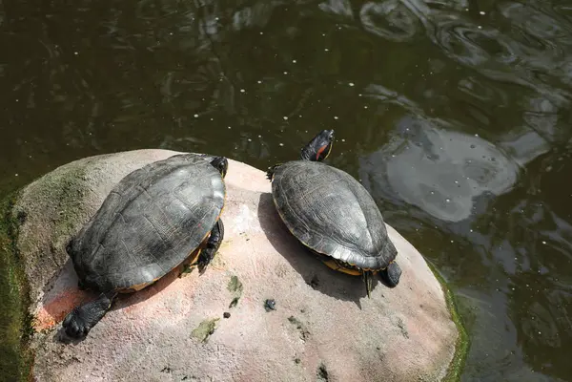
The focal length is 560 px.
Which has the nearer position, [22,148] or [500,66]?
[22,148]

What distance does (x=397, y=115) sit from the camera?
7668 millimetres

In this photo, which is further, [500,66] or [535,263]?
[500,66]

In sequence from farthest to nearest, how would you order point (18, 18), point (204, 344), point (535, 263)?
1. point (18, 18)
2. point (535, 263)
3. point (204, 344)

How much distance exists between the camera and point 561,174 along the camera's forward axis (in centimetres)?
699

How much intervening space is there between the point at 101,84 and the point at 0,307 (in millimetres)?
3907

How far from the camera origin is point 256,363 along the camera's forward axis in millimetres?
3895

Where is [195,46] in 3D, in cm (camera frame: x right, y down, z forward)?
(-134, -215, 835)

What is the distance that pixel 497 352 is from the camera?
526cm

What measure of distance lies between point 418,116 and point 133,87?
388 centimetres

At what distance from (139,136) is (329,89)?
8.87 feet

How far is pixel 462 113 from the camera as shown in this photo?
7777 millimetres

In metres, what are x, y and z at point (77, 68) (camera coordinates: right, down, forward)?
(-2.89, -1.70, 7.79)

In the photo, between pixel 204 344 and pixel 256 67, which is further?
pixel 256 67

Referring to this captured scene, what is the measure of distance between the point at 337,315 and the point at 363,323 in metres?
0.22

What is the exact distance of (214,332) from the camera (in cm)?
391

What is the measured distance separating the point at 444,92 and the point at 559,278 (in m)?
3.21

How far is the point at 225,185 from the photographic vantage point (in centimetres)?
462

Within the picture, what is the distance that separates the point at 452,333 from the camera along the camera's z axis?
496 centimetres

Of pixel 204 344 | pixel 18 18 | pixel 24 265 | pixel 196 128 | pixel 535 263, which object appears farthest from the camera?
pixel 18 18

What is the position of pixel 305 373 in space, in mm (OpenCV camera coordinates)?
(139, 1298, 3994)

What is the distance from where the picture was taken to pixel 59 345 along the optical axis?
3916 millimetres

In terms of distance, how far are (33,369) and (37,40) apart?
568 centimetres
